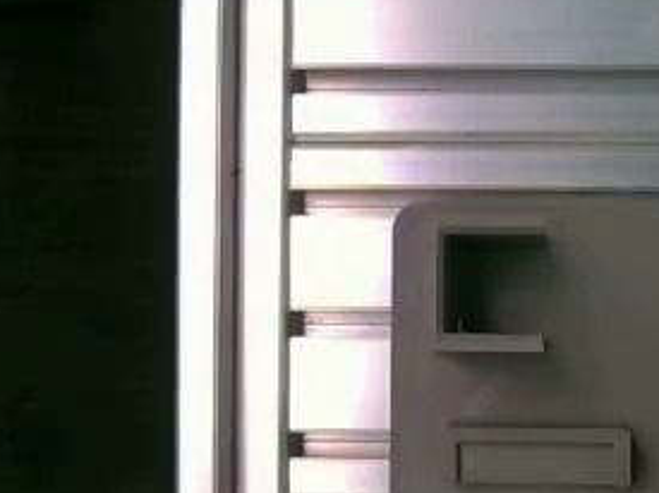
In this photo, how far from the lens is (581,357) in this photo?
0.291m

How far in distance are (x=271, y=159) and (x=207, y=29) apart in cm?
4.8

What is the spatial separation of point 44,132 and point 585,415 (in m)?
1.090

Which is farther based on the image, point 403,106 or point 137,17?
point 137,17

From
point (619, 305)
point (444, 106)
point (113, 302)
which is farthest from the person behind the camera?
point (113, 302)

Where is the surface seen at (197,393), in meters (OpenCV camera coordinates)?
(-0.042, 0.048, 0.319)

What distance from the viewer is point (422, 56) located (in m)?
0.317

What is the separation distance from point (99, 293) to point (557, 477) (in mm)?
1020

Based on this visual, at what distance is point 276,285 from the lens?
0.318 m

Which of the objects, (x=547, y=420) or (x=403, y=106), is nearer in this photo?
(x=547, y=420)

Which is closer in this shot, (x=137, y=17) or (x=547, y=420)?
(x=547, y=420)

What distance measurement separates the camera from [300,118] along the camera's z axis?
1.062ft

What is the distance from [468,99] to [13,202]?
1051mm

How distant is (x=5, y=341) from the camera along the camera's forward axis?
125.4 centimetres

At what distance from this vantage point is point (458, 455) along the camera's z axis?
11.31 inches

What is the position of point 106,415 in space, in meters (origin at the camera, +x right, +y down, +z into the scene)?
(-0.271, 0.210, 1.221)

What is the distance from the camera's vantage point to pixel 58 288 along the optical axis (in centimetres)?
125.0

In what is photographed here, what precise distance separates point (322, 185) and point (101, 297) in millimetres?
962

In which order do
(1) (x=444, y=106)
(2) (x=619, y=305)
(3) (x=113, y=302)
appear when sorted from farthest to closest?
(3) (x=113, y=302), (1) (x=444, y=106), (2) (x=619, y=305)

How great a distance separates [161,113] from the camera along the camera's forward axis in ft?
4.086

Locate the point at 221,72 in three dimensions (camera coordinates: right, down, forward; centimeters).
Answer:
(-3.4, -5.7, 32.8)

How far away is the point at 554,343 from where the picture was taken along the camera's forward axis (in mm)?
293

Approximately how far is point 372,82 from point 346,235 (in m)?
0.052
